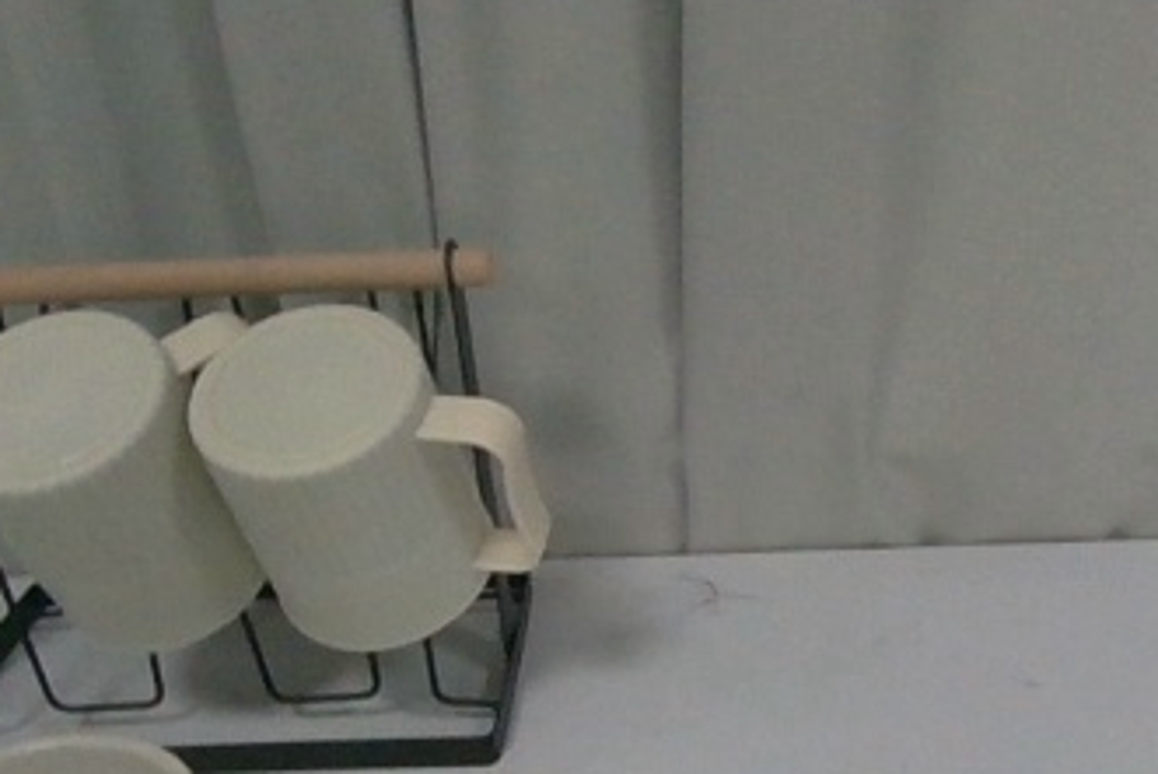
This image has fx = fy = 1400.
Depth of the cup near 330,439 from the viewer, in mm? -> ~423 millimeters.
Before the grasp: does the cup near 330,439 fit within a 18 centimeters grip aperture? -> Yes.
